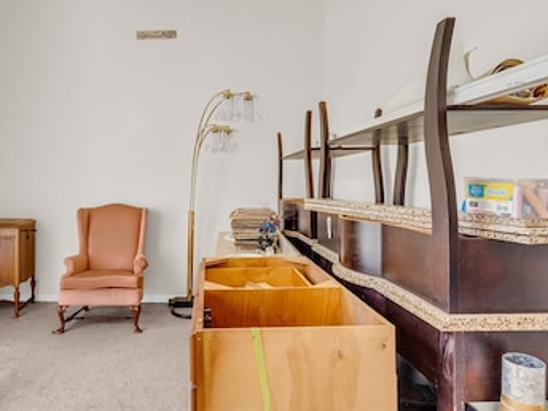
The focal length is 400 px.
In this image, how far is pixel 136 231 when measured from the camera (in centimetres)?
350

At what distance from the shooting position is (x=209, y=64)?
12.2 ft

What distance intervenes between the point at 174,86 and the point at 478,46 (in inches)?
105

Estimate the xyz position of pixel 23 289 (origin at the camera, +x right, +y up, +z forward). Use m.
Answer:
(-2.40, -0.80, 3.54)

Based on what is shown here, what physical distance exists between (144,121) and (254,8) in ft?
4.93

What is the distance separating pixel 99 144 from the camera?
3.61 m

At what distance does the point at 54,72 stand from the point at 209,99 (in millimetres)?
1510

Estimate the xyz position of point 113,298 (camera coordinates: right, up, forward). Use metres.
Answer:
(-1.23, -0.70, 2.93)

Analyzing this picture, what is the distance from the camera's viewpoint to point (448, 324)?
3.28 ft

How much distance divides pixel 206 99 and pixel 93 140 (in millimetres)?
1155

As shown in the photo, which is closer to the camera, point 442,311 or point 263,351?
point 263,351

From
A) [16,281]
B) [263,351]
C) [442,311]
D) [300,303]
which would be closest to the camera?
[263,351]

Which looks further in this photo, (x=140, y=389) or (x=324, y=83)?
(x=324, y=83)

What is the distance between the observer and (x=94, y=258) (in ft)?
11.0

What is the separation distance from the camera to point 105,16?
3.55 meters

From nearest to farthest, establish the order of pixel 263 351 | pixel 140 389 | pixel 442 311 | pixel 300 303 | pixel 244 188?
pixel 263 351 → pixel 442 311 → pixel 300 303 → pixel 140 389 → pixel 244 188

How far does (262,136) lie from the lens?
3.84 metres

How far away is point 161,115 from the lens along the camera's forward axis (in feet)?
12.1

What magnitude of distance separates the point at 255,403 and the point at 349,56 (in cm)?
294

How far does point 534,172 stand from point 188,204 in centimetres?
279

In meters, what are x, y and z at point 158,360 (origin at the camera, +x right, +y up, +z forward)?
(-0.75, -0.98, 2.53)

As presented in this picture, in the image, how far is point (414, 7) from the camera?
2.27m

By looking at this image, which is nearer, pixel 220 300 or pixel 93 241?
pixel 220 300
